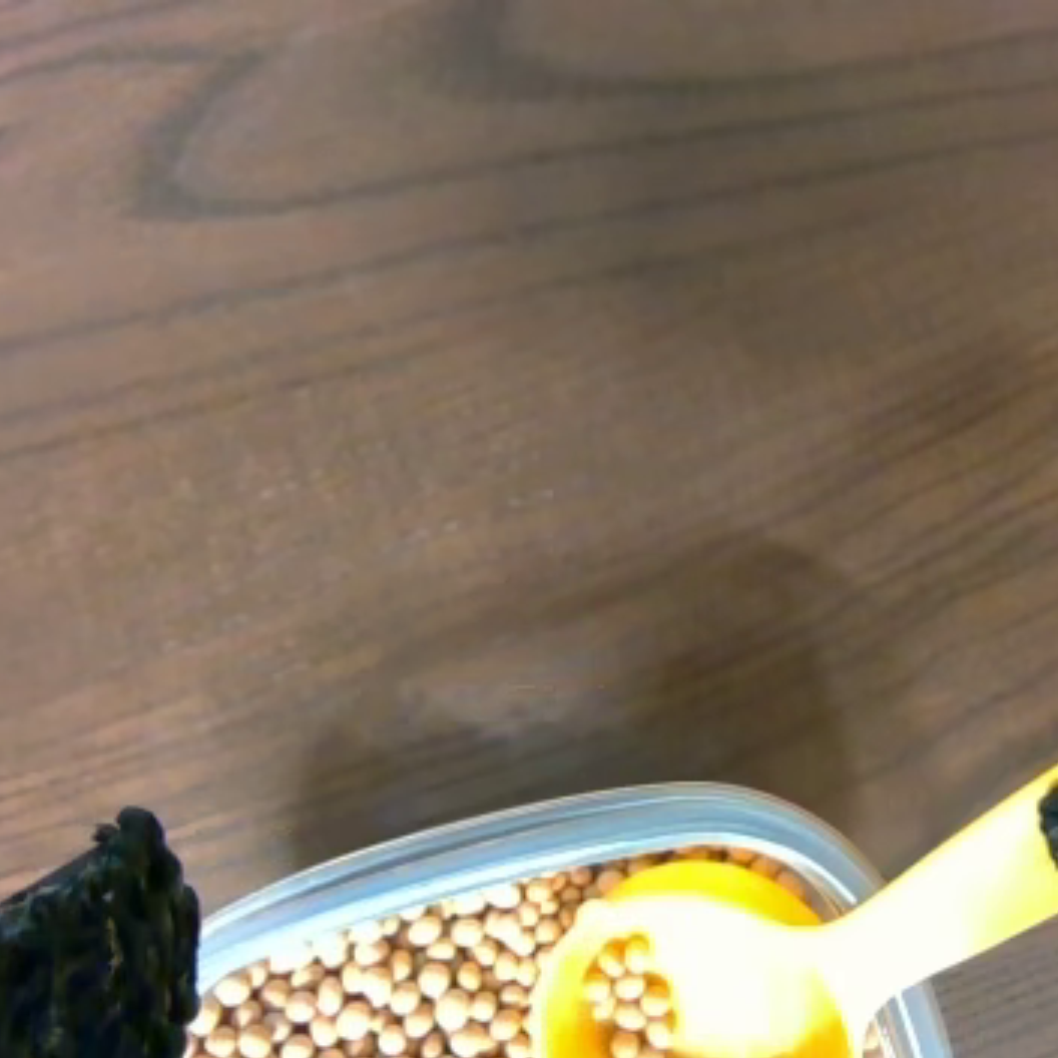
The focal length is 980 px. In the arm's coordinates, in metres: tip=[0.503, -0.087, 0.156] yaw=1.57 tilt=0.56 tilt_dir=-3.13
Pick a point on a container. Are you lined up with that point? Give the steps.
Container: pixel (611, 825)
Where the gripper would land: (643, 784)
Error right in the image: about -0.006 m
Error up in the image: about -0.008 m
Image right, in the arm's axes = (cos(yaw), sin(yaw)) = (cos(1.57), sin(1.57)) = (0.001, 1.000)
Image up, in the arm's axes = (-sin(yaw), cos(yaw)) = (-1.000, 0.001)
Move = error right * image right + error up * image up = -0.006 * (0.001, 1.000) + (-0.008) * (-1.000, 0.001) = (0.008, -0.006) m
Target = tip + move = (0.503, -0.087) + (0.008, -0.006) = (0.511, -0.093) m
Length of the move = sqrt(0.008^2 + (-0.006)^2) = 0.010 m
Lined up (within 0.02 m)? 0.010 < 0.02, so yes
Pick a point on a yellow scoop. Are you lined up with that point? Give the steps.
Yellow scoop: pixel (779, 978)
Where the gripper would land: (643, 784)
Error right in the image: about 0.025 m
Error up in the image: about -0.035 m
Image right, in the arm's axes = (cos(yaw), sin(yaw)) = (cos(1.57), sin(1.57)) = (0.001, 1.000)
Image up, in the arm's axes = (-sin(yaw), cos(yaw)) = (-1.000, 0.001)
Move = error right * image right + error up * image up = 0.025 * (0.001, 1.000) + (-0.035) * (-1.000, 0.001) = (0.035, 0.025) m
Target = tip + move = (0.503, -0.087) + (0.035, 0.025) = (0.538, -0.062) m
Length of the move = sqrt(0.035^2 + 0.025^2) = 0.043 m
Lined up (within 0.02 m)? 0.043 >= 0.02, so no
